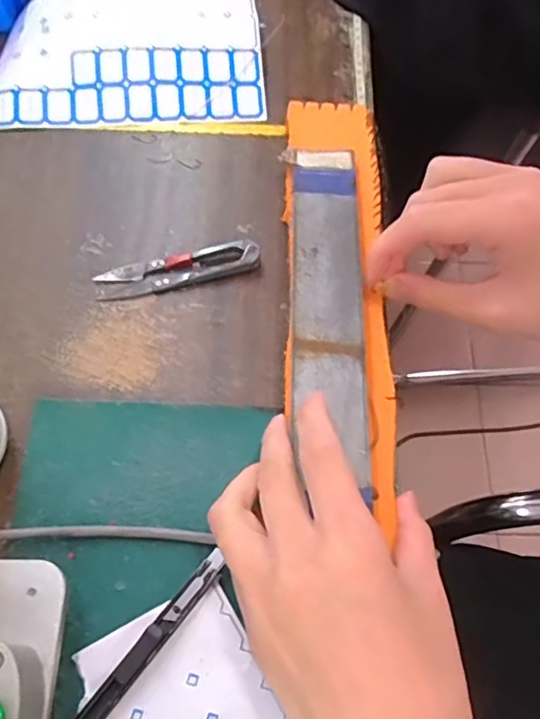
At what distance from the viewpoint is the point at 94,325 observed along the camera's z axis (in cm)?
35.1

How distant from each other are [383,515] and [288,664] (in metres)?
0.093

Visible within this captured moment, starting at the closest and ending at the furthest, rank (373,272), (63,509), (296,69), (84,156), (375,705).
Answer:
1. (375,705)
2. (63,509)
3. (373,272)
4. (84,156)
5. (296,69)

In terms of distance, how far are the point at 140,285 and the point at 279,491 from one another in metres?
0.181

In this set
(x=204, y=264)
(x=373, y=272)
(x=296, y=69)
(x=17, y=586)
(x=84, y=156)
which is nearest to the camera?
(x=17, y=586)

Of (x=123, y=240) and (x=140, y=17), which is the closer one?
(x=123, y=240)

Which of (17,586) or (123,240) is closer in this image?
(17,586)

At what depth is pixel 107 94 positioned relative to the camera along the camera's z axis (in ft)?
1.459

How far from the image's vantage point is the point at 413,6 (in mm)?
489

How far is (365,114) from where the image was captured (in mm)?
431

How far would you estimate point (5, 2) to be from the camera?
0.476 m

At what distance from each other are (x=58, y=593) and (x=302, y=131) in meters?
0.335

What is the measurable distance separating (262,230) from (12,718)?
0.307 m

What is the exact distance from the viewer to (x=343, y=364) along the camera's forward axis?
0.305 meters

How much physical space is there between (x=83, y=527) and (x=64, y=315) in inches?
5.43

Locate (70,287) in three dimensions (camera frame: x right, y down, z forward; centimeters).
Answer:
(-12.4, -4.2, 36.5)

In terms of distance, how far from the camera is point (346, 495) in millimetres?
221

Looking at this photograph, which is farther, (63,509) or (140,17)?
(140,17)

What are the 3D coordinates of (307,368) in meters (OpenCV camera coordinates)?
(0.021, 0.007, 0.303)

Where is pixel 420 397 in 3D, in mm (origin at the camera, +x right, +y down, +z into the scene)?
(297, 79, 1082)

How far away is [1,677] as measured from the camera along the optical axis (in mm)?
206

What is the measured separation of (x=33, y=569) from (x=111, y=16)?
1.318ft

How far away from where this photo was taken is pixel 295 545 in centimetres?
21.7
